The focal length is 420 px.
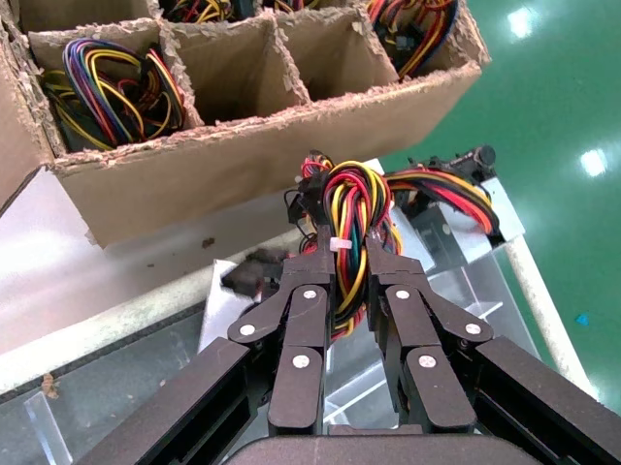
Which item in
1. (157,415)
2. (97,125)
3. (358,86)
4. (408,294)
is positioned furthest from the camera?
(358,86)

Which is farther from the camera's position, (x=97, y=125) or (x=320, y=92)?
(x=320, y=92)

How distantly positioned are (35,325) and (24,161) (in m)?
0.288

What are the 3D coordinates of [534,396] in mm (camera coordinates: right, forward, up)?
(42, 78, -31)

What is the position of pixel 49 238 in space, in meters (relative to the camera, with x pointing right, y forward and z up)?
(-0.306, 0.501, -0.008)

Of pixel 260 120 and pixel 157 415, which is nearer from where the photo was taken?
pixel 157 415

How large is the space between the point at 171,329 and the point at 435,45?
0.400 metres

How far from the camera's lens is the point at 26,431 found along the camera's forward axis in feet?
1.260

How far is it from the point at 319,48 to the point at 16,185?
294 mm

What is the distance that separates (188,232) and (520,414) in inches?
20.01

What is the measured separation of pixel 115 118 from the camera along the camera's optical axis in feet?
1.017

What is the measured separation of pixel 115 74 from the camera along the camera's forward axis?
1.119ft

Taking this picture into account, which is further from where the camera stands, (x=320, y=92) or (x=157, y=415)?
(x=320, y=92)

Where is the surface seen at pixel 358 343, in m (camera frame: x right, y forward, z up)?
(0.057, 0.501, -0.132)

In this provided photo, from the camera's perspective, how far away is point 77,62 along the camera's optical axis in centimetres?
28.4

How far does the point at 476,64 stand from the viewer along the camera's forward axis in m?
0.413

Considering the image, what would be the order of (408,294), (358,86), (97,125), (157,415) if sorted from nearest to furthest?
(157,415), (408,294), (97,125), (358,86)

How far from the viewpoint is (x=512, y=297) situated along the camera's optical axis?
0.523 m

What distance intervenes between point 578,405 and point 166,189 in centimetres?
32.1

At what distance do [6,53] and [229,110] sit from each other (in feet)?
0.753

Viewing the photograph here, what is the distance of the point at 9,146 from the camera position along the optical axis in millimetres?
274

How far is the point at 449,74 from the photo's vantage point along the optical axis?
40.0 cm

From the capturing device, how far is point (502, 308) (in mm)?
529
